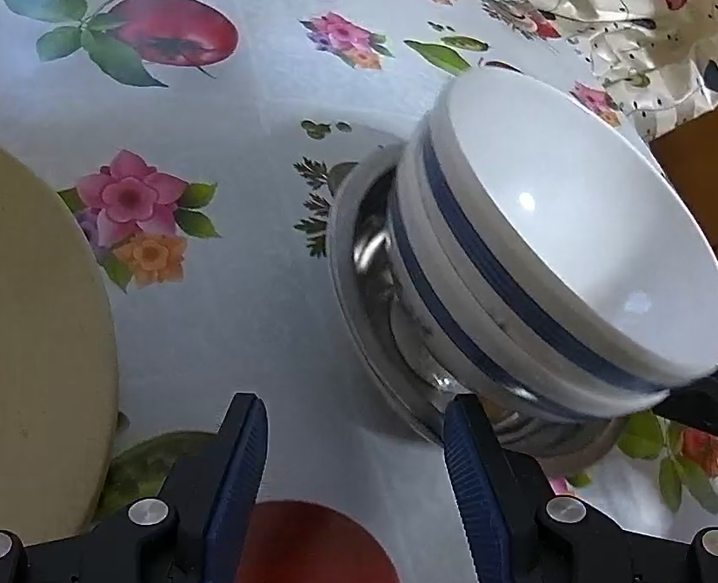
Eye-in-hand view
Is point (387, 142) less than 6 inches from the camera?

No.

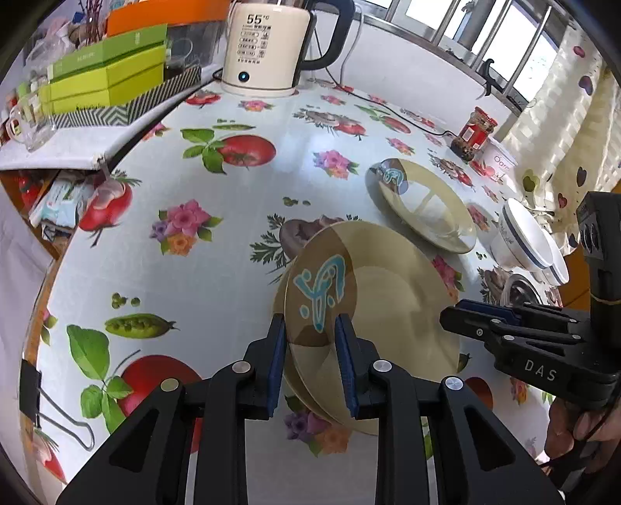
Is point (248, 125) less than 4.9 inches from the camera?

No.

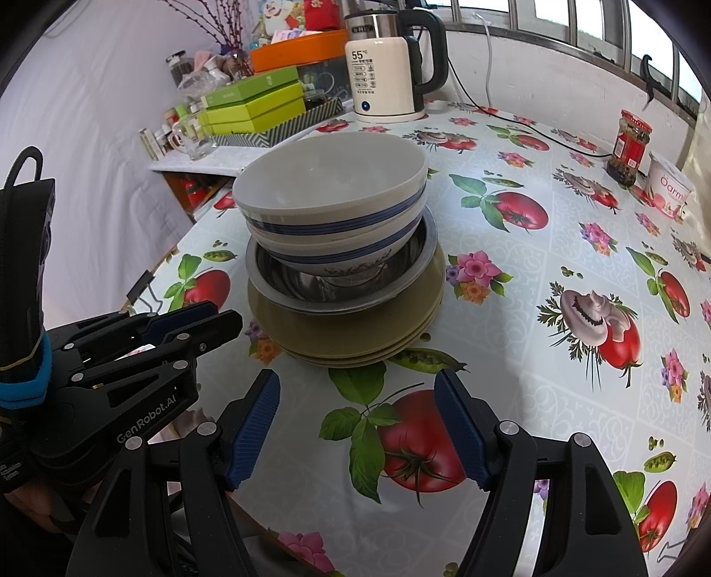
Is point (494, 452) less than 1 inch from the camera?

No.

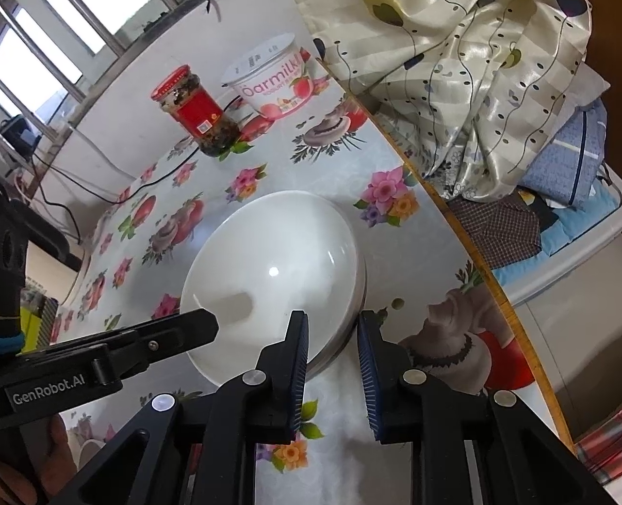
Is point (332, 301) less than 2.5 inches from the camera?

No.

